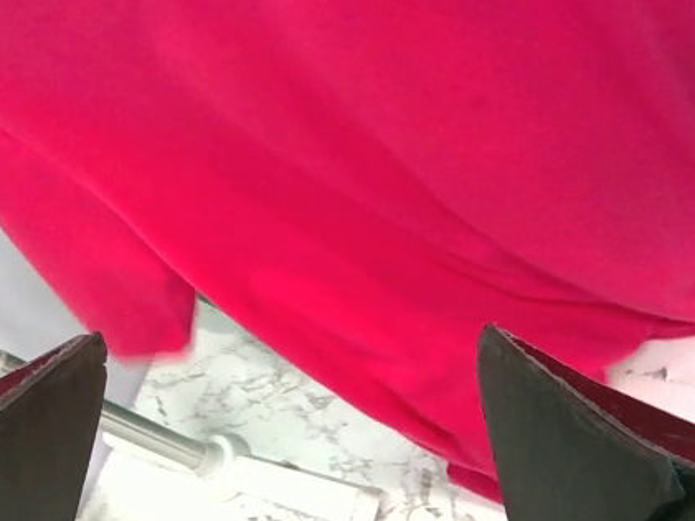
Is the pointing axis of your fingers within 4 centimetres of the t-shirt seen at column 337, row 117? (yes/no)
no
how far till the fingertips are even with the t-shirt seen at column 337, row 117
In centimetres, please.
16.3
